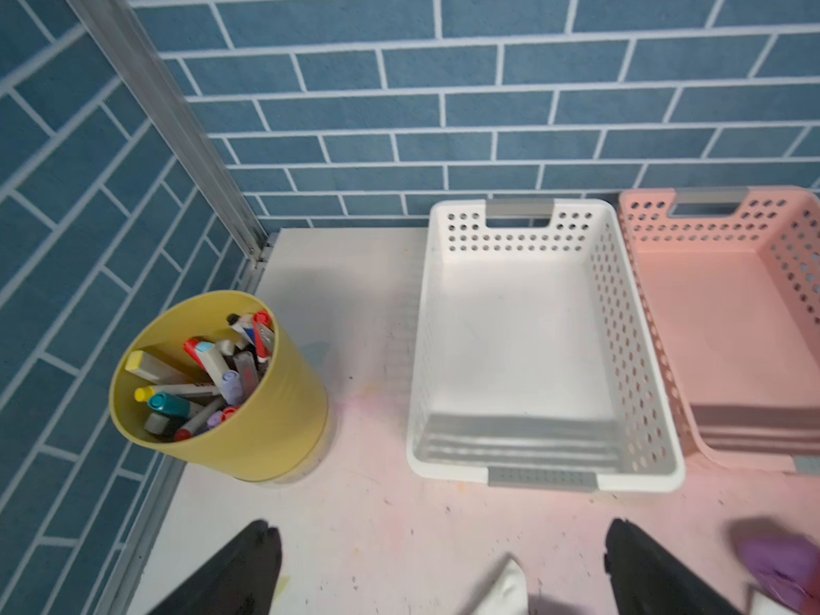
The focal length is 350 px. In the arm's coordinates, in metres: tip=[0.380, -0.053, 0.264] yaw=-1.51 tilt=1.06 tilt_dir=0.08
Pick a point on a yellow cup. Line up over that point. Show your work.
Yellow cup: at (257, 422)
Spot straight below the gripper: (452, 559)
Gap right in the picture ≈ -0.133 m
Gap up in the picture ≈ 0.072 m
Picture right, in the arm's axes = (cos(yaw), sin(yaw)) = (cos(-1.51), sin(-1.51)) = (0.061, -0.998)
Picture up, in the arm's axes = (-sin(yaw), cos(yaw)) = (0.998, 0.061)
Move = gap right · picture right + gap up · picture up = -0.133 · (0.061, -0.998) + 0.072 · (0.998, 0.061) = (0.064, 0.137) m
Target = tip + move = (0.380, -0.053) + (0.064, 0.137) = (0.444, 0.084) m
Distance to move = √(0.064² + 0.137²) = 0.151 m
Lined up already (within 0.02 m)? 0.151 ≥ 0.02, so no
